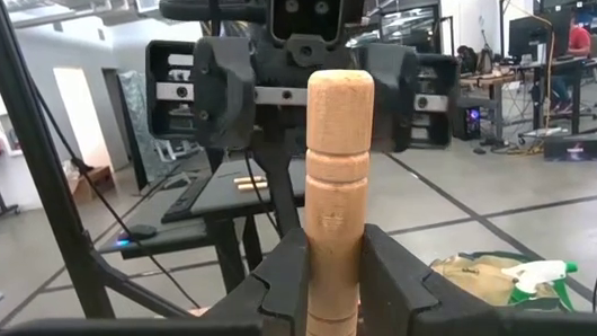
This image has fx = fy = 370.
How far off is the spot at (500, 87) from whoever took this picture, in m? Format: JSON -> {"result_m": 4.79}
Check if the spot at (122, 42) is closer to camera than the spot at (50, 147). Format: JSON -> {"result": false}
please estimate depth for the spot at (152, 168)
Use m. Format: JSON -> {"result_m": 4.96}
What's the camera depth reading for the spot at (497, 263), in m? Format: JSON -> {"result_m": 0.58}
